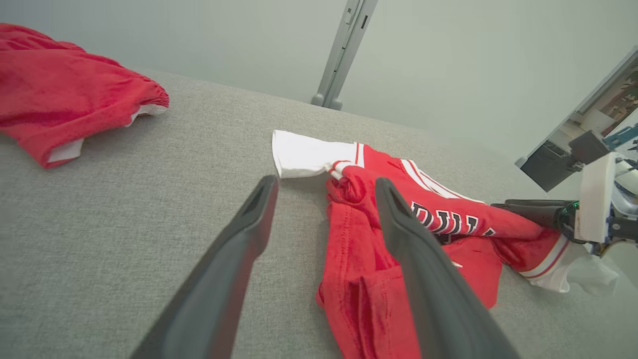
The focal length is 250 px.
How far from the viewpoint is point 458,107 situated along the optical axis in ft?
3.06

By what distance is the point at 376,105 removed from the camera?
0.89 m

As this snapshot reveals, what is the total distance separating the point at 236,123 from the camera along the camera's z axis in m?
0.32

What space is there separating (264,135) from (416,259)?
28.2cm

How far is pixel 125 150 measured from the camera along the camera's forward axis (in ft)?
0.77

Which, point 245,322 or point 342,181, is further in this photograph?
point 342,181

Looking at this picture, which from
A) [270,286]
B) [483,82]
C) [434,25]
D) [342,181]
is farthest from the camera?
[483,82]

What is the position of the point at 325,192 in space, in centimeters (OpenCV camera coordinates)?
(0.8, 2.4, 28.1)

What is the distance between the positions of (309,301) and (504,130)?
1.19m

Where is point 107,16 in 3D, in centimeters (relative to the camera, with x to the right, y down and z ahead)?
(-53.8, -39.7, 58.2)

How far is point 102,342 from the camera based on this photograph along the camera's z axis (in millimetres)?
138

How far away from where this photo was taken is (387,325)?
0.17 meters

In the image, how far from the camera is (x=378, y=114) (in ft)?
3.00

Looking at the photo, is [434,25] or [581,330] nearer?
[581,330]

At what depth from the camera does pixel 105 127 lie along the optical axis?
201 mm

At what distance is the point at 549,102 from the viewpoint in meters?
0.94

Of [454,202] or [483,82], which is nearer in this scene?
[454,202]

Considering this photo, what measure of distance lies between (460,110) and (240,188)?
3.197ft

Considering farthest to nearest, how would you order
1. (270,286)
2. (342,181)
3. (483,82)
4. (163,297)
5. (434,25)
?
(483,82) > (434,25) > (342,181) > (270,286) > (163,297)

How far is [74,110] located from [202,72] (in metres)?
0.60

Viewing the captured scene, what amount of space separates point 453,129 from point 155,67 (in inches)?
42.45

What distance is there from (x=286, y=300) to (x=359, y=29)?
0.76 m

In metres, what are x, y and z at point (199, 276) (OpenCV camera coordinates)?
(-0.031, 0.027, 0.061)
